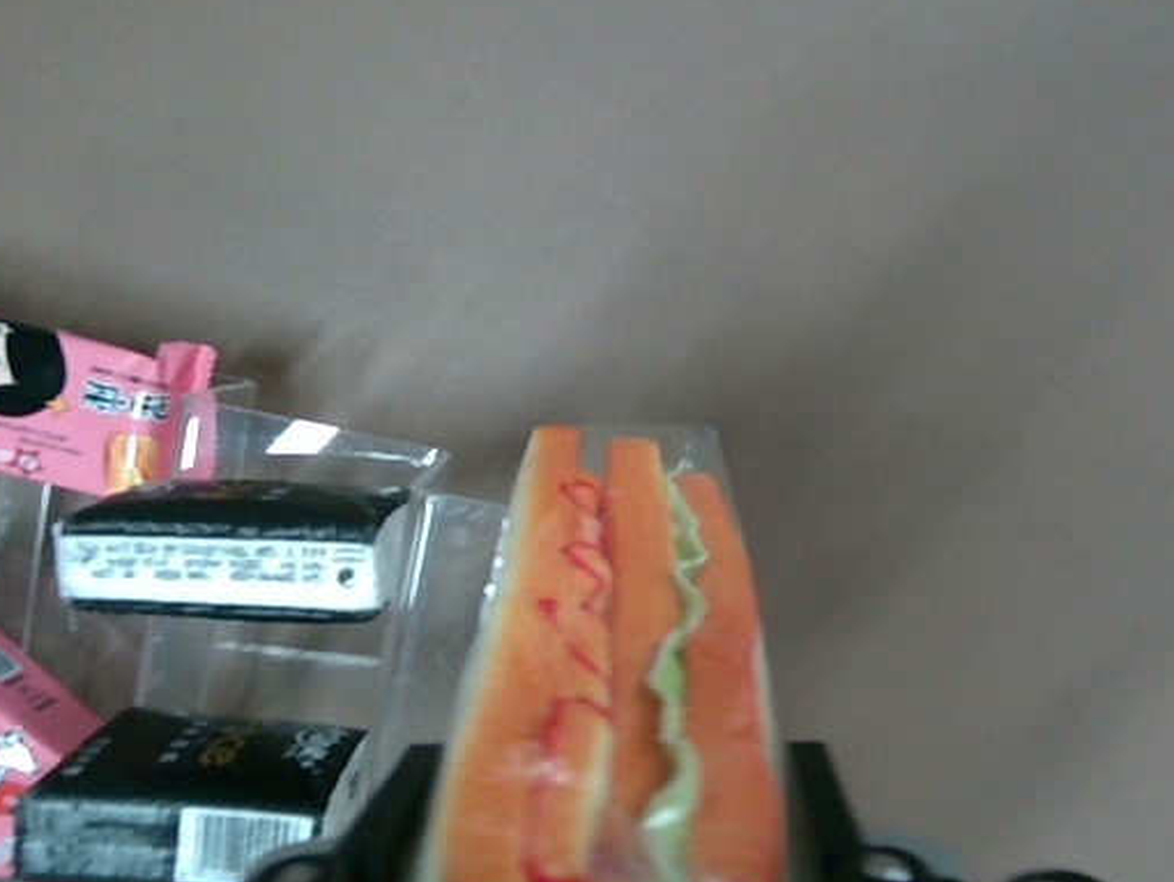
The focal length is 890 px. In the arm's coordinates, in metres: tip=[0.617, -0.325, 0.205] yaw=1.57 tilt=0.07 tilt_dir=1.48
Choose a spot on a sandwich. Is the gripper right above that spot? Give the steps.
Sandwich: pixel (611, 673)
Spot straight below the gripper: (622, 773)
Offset right in the picture ≈ -0.001 m
Offset up in the picture ≈ 0.022 m
Picture right, in the arm's axes = (cos(yaw), sin(yaw)) = (cos(1.57), sin(1.57)) = (0.001, 1.000)
Picture up, in the arm's axes = (-sin(yaw), cos(yaw)) = (-1.000, 0.001)
Move = offset right × picture right + offset up × picture up = -0.001 × (0.001, 1.000) + 0.022 × (-1.000, 0.001) = (-0.022, -0.001) m
Target = tip + move = (0.617, -0.325) + (-0.022, -0.001) = (0.595, -0.326) m
Length of the move = √((-0.022)² + (-0.001)²) = 0.022 m
Lined up (within 0.02 m)? 0.022 ≥ 0.02, so no
